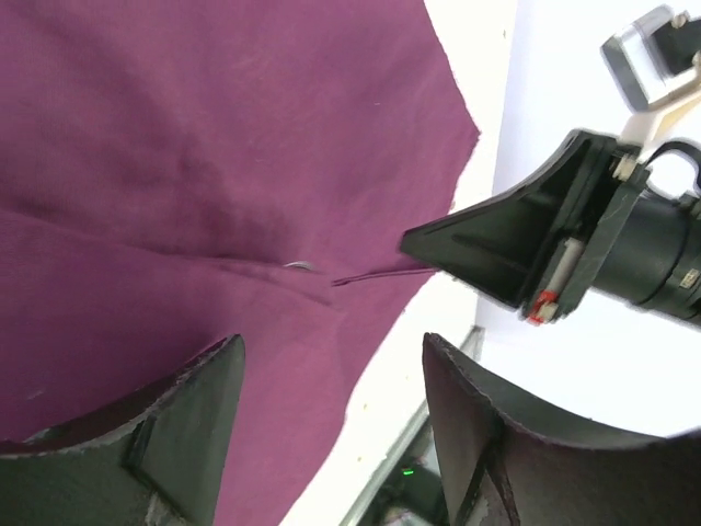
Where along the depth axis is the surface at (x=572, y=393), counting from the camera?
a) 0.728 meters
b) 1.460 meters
a
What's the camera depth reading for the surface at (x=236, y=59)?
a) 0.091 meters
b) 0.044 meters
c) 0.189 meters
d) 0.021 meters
c
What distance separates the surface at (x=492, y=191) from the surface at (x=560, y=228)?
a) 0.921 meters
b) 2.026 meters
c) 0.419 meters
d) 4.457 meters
c
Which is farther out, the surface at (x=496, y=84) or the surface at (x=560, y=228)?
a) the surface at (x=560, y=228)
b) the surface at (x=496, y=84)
b
